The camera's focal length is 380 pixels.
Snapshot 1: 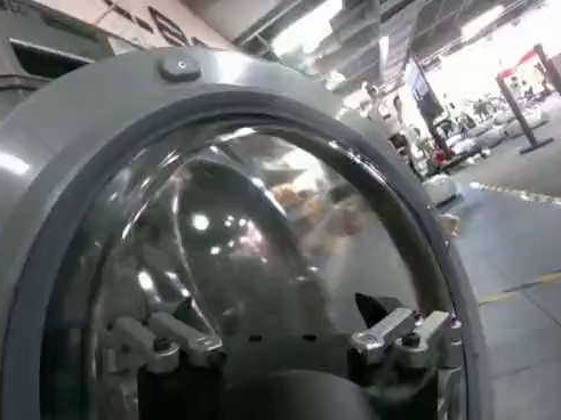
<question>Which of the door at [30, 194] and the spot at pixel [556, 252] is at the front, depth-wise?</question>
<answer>the door at [30, 194]</answer>
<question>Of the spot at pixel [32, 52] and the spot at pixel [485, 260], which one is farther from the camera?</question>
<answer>the spot at pixel [485, 260]</answer>
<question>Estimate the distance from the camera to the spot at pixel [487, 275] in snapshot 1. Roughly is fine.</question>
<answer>approx. 177cm</answer>
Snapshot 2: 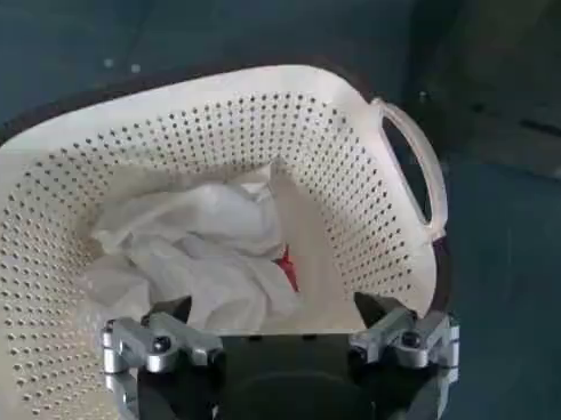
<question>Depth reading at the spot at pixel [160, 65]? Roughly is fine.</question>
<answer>approx. 62cm</answer>
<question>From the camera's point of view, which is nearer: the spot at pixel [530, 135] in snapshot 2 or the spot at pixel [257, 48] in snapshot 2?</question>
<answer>the spot at pixel [530, 135] in snapshot 2</answer>
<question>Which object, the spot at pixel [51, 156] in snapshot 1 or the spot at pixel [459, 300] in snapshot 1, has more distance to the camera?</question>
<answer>the spot at pixel [459, 300] in snapshot 1</answer>
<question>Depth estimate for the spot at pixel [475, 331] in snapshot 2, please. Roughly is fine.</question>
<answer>approx. 54cm</answer>
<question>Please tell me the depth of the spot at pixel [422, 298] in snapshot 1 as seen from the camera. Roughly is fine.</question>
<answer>approx. 44cm</answer>
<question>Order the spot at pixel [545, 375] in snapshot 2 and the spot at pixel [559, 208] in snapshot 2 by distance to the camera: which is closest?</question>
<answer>the spot at pixel [545, 375] in snapshot 2</answer>
